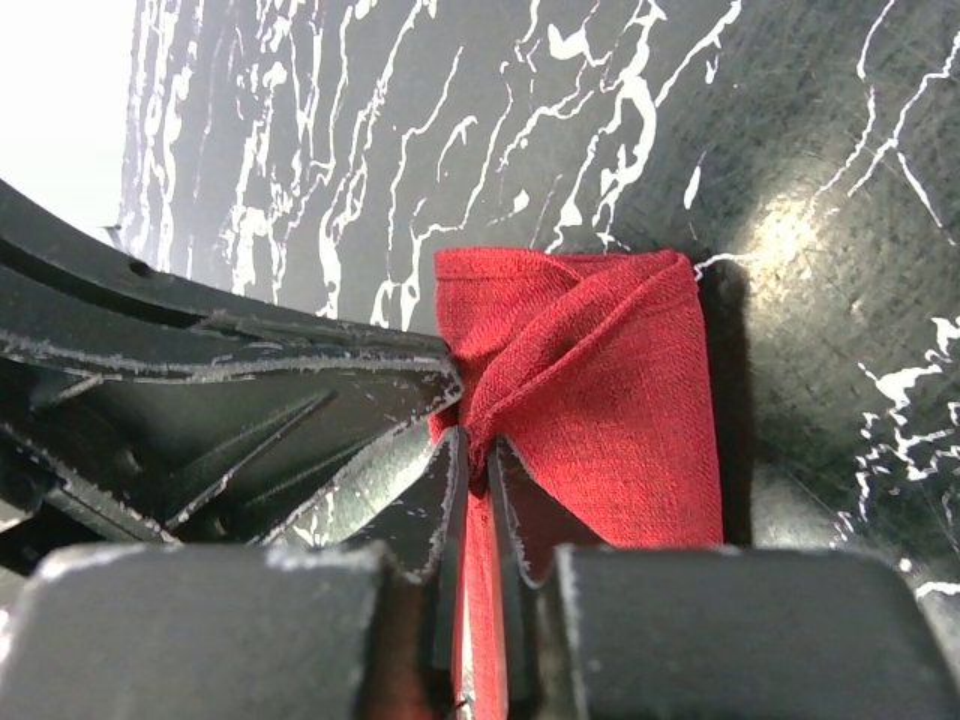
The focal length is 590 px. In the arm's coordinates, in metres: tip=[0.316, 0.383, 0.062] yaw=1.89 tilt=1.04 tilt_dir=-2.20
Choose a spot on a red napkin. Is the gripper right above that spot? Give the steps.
Red napkin: at (578, 351)
Spot straight below the gripper: (592, 417)
Offset right in the image ≈ 0.022 m, after correcting for the viewing angle (in raw pixels, the point is left of the landing spot)
Offset up in the image ≈ 0.023 m
Image right, in the arm's axes = (cos(yaw), sin(yaw)) = (cos(1.89), sin(1.89)) = (-0.314, 0.949)
Image up, in the arm's axes = (-sin(yaw), cos(yaw)) = (-0.949, -0.314)
Move = offset right * image right + offset up * image up = 0.022 * (-0.314, 0.949) + 0.023 * (-0.949, -0.314) = (-0.029, 0.014) m
New position = tip + move = (0.316, 0.383) + (-0.029, 0.014) = (0.287, 0.397) m
Distance to move = sqrt((-0.029)^2 + 0.014^2) = 0.032 m
Lined up (within 0.02 m)? 0.032 >= 0.02, so no
